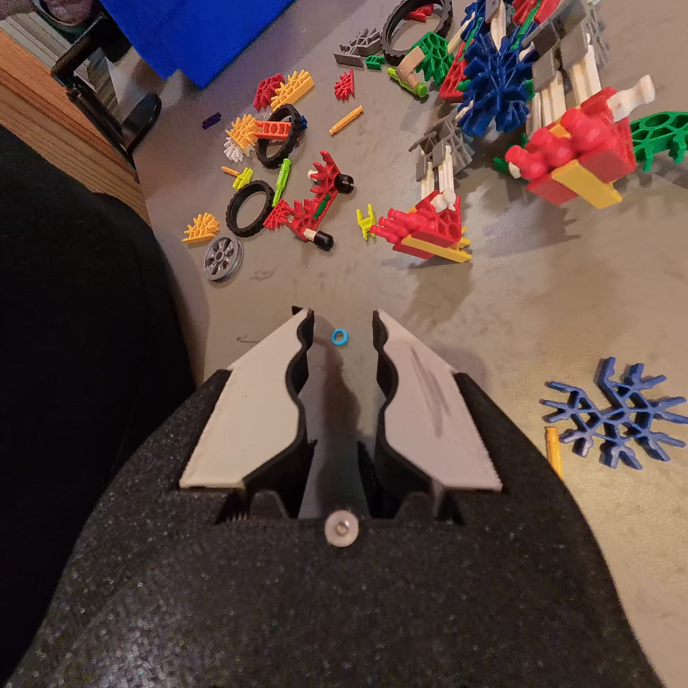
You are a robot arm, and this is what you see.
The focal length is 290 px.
Q: What margin of depth does point (338, 119) have over point (586, 314)?
(a) 8.8 centimetres (b) 4.4 centimetres
A: (a)
Q: Of point (5, 216) and the blue snowflake connector at (614, 413), which lies nearer to the camera?
(a) point (5, 216) (b) the blue snowflake connector at (614, 413)
A: (b)
Q: Judging by depth only, is point (354, 109) nearer to the viewer than point (572, 292)?
(a) No (b) Yes
A: (a)
Q: What depth would a depth sensor at the camera report for point (470, 231)?
(a) 62.9 centimetres (b) 14.4 centimetres (c) 131.3 centimetres (d) 30.1 centimetres
A: (b)
